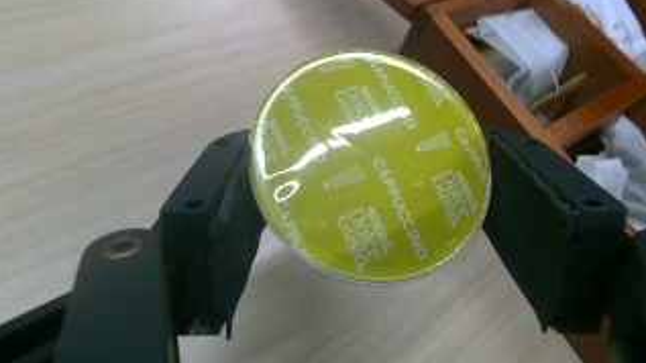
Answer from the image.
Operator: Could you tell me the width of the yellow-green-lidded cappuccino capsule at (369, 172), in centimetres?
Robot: 5cm
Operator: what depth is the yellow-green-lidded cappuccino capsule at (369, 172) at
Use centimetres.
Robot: 9cm
